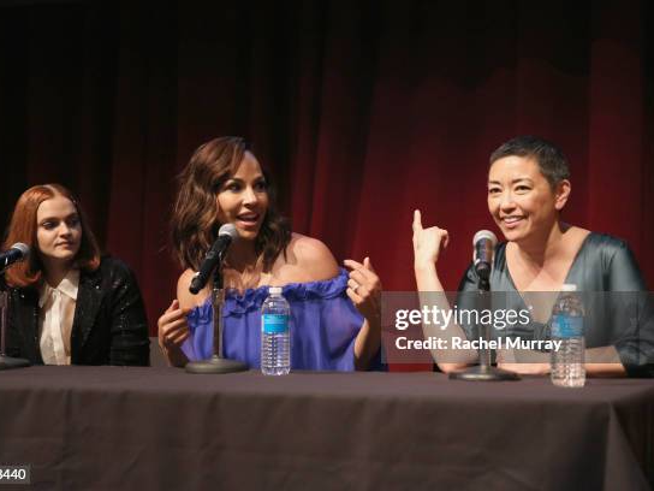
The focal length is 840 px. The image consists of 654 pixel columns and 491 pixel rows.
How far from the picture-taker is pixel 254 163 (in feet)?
9.16

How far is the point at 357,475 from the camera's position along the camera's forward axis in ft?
5.50

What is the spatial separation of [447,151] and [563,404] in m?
2.45

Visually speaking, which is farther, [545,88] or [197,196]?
[545,88]

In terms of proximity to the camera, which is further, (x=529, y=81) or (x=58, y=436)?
(x=529, y=81)

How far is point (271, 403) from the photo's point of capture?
1.75 m

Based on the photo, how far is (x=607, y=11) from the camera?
3.57 m

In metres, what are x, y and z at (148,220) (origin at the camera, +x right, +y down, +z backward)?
(-0.95, -0.13, -4.46)

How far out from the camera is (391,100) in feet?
13.0

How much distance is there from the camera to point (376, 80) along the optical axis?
3.99 m

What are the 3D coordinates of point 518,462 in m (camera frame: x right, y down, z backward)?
(0.36, 0.41, -1.59)

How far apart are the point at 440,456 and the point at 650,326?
0.77 m

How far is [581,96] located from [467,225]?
749mm

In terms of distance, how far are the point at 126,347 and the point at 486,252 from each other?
1.51 meters

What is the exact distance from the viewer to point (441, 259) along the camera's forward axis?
3.89 meters

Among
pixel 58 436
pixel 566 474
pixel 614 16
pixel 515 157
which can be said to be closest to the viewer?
pixel 566 474

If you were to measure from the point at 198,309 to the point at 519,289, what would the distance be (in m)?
1.01

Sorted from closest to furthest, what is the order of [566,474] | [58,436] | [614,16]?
1. [566,474]
2. [58,436]
3. [614,16]

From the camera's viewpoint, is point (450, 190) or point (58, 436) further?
point (450, 190)

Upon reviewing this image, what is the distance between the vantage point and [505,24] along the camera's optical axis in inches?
151

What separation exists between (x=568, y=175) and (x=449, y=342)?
27.8 inches

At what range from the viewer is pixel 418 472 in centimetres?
165

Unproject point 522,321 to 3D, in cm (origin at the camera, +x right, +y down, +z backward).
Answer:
(47, 18, -204)
